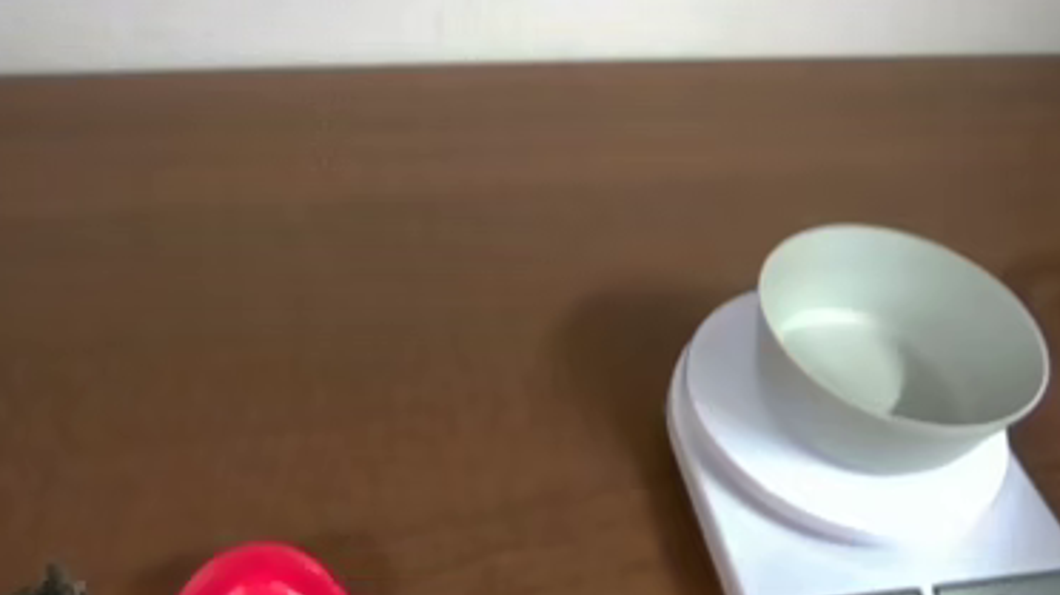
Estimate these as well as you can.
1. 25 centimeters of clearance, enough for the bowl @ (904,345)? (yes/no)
yes
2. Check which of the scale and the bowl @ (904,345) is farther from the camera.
the bowl
